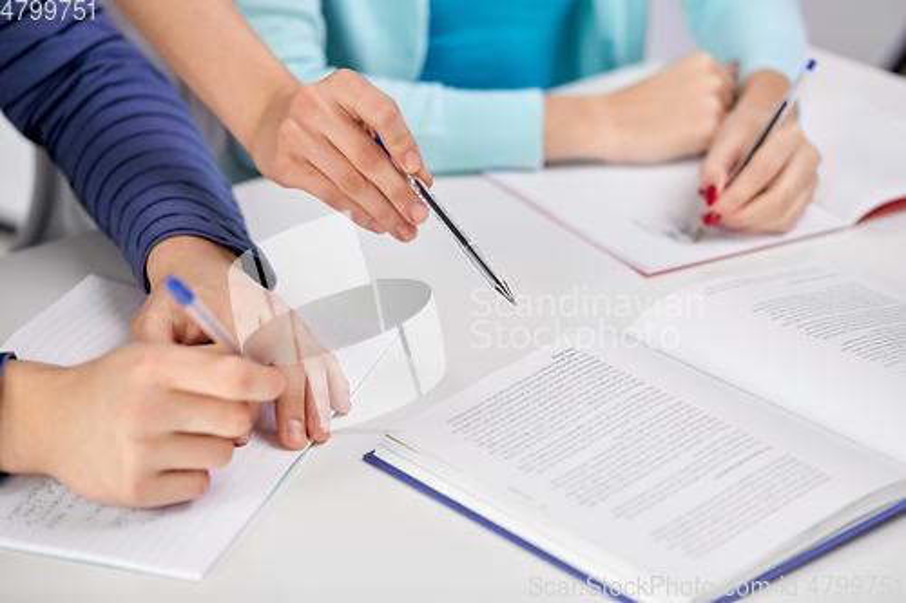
how long is the blue ballpoint pen at x=767, y=129 actually, not in the image Approximately 14.5 cm.
How far is the blue ballpoint pen at x=767, y=129 from the black ballpoint pen at x=453, y=230? My estimate is 27.8 cm.
What's the depth to the black ballpoint pen at x=453, y=230? 58.6 cm, roughly.
